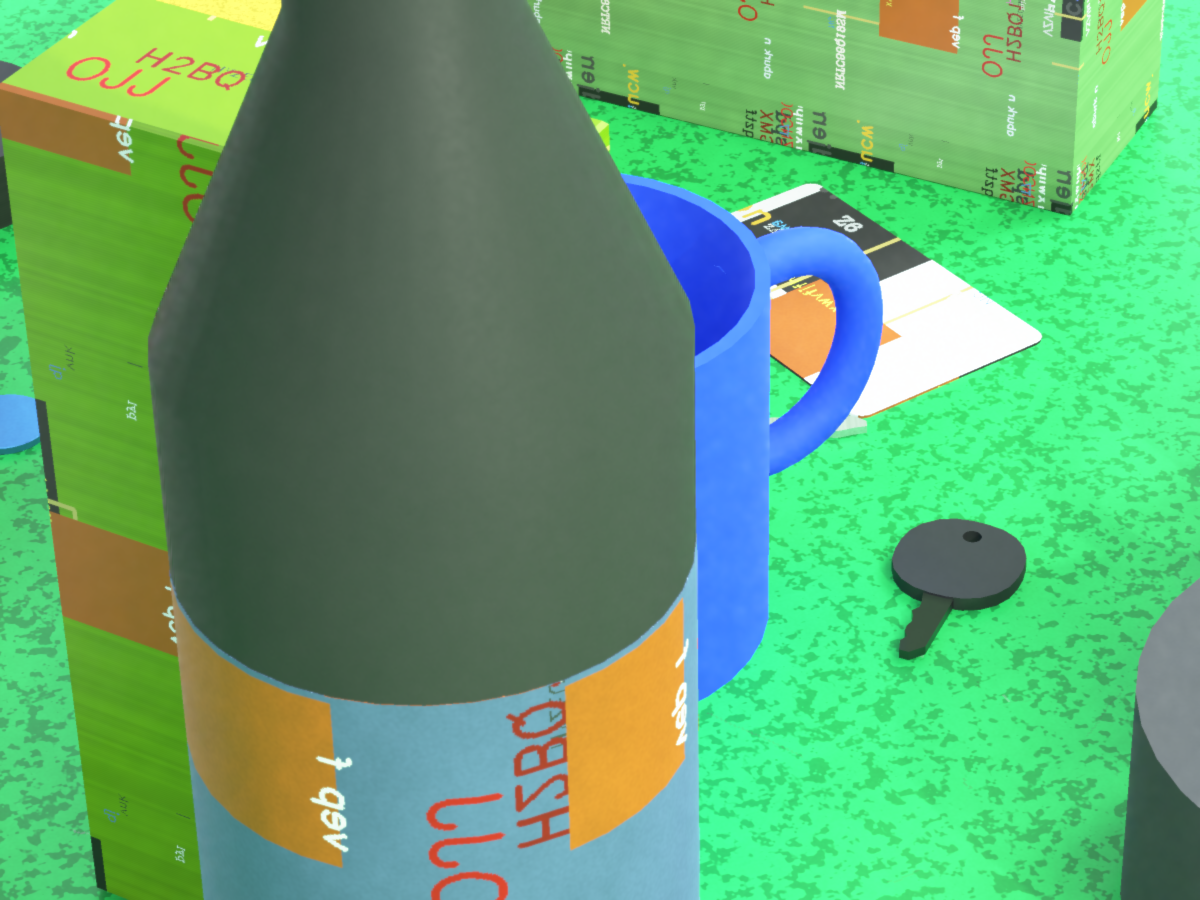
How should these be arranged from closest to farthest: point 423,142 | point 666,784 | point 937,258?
point 423,142 < point 666,784 < point 937,258

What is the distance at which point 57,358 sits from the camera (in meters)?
0.645

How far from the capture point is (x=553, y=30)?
95.1 centimetres

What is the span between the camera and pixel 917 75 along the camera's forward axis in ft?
2.971

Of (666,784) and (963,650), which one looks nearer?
(666,784)

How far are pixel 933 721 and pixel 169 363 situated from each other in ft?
0.897

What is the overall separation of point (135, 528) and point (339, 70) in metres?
0.184

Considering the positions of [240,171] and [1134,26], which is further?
[1134,26]

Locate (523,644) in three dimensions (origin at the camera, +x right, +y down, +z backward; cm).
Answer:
(-1.0, 2.6, -51.8)

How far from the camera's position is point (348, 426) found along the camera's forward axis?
49.9cm

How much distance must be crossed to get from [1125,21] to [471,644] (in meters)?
0.435

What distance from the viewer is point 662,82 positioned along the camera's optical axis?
943mm

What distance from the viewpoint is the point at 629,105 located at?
0.952 m

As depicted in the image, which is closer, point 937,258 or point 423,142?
point 423,142

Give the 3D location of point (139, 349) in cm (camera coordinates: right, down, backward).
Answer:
(-7.6, -1.7, -63.3)

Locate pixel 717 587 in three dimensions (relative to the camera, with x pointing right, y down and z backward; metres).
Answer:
(0.023, 0.027, -0.748)

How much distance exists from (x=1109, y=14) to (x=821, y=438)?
15.7 cm

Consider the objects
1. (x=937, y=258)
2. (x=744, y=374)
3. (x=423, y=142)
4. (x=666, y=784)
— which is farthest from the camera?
(x=937, y=258)

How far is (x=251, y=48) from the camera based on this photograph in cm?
62.5

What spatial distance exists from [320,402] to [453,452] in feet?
0.061

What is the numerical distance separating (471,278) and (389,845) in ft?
0.289

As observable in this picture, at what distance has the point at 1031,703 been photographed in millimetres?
757

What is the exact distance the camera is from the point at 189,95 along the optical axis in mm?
613
